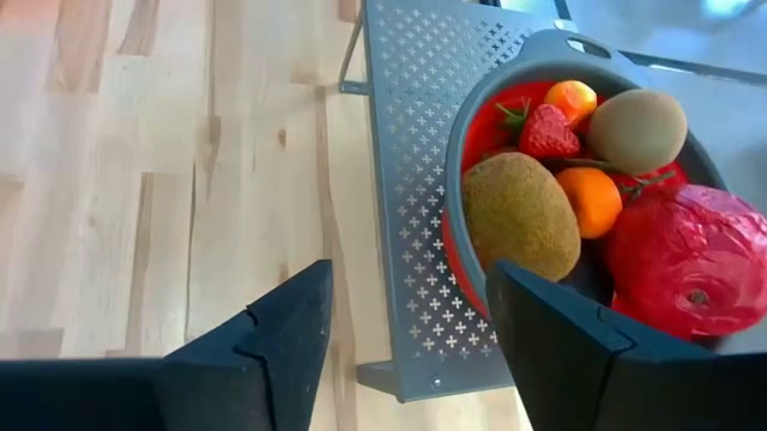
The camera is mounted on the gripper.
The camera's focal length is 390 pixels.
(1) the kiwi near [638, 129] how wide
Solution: In reality, the kiwi near [638, 129] is 0.050 meters wide.
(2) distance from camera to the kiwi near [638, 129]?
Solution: Along the camera's viewing axis, the kiwi near [638, 129] is 0.216 meters out.
